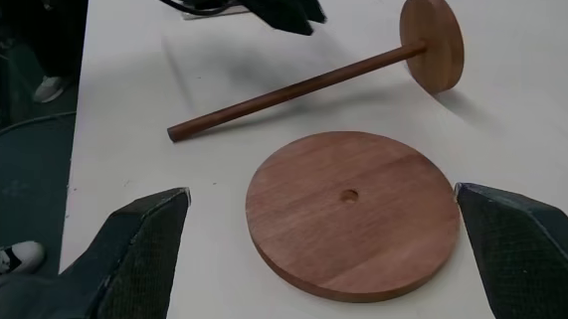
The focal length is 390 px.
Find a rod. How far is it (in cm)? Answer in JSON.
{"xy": [183, 130], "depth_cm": 32.9}
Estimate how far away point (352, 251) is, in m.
0.232
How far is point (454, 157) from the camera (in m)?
0.306
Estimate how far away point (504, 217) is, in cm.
7.9
